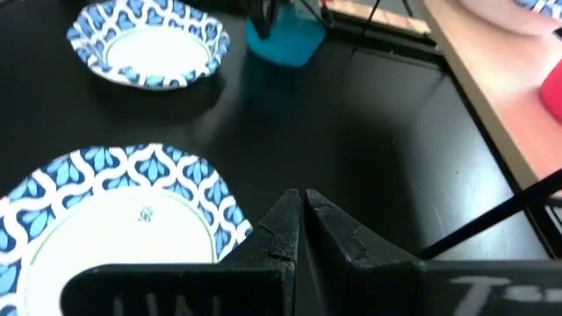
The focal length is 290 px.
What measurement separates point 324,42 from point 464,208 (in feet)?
1.152

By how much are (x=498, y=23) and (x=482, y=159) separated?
18.3 centimetres

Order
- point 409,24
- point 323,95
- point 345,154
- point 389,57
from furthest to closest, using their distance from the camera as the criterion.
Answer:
point 409,24, point 389,57, point 323,95, point 345,154

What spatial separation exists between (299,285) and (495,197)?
0.297 meters

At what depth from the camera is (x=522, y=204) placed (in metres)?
0.175

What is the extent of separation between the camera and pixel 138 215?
0.244 meters

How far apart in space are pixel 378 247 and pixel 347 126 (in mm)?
334

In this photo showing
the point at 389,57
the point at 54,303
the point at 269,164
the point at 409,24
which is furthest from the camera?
the point at 409,24

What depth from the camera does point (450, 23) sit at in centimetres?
31.2

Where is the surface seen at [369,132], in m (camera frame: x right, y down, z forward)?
(0.122, -0.034, 0.387)

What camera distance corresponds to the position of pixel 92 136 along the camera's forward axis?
11.34 inches

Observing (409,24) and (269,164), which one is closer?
(269,164)

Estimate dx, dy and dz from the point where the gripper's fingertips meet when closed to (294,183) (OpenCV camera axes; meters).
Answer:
(0.006, 0.008, 0.200)

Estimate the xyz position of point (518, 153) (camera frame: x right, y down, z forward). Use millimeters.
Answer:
(160, -3, 189)

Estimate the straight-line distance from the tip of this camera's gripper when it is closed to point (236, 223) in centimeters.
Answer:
12.6

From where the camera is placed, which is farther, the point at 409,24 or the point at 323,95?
the point at 409,24

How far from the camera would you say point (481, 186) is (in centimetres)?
37.3

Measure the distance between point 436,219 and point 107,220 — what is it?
0.333 metres

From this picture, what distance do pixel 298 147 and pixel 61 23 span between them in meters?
0.364

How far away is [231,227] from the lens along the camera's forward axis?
225 millimetres

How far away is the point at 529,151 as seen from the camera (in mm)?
190

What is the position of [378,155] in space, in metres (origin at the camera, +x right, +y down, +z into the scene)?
(0.127, -0.003, 0.365)

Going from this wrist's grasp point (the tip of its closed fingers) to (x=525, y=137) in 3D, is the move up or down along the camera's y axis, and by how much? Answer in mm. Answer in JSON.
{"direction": "up", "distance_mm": 33}

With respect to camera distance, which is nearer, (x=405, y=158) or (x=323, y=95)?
(x=405, y=158)

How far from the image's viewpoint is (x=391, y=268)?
0.045 metres

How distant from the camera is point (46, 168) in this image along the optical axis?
210 mm

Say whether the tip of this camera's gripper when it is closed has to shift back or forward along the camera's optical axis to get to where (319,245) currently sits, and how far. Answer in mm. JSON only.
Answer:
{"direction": "back", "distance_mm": 28}
